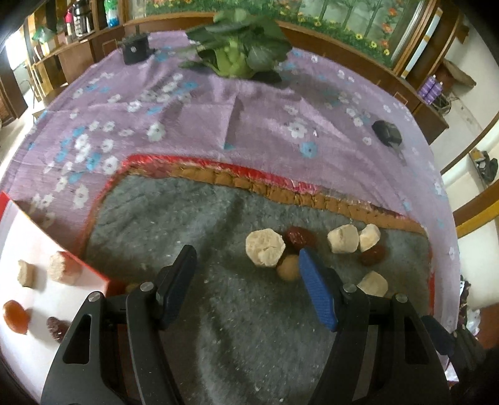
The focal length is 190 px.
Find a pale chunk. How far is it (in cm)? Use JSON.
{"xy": [265, 248], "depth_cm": 12.9}
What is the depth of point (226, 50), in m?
0.208
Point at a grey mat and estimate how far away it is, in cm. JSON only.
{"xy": [187, 224], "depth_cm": 14.1}
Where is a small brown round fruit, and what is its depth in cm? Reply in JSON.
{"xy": [288, 271], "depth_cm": 12.2}
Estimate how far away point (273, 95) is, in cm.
23.4
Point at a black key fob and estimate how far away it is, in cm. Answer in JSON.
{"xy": [387, 132], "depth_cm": 24.0}
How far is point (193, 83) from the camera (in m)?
0.237
